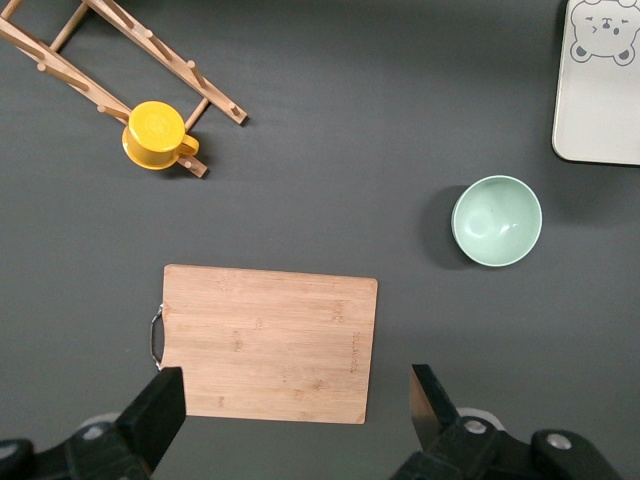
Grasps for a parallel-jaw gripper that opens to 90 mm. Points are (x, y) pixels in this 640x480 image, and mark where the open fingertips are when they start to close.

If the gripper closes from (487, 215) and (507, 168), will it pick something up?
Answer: Yes

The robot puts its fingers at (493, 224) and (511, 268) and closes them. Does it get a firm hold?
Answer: Yes

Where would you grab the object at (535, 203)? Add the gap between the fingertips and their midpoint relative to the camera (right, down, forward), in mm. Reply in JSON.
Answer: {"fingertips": [[490, 214], [493, 171]], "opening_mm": 66, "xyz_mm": [261, -79, 596]}

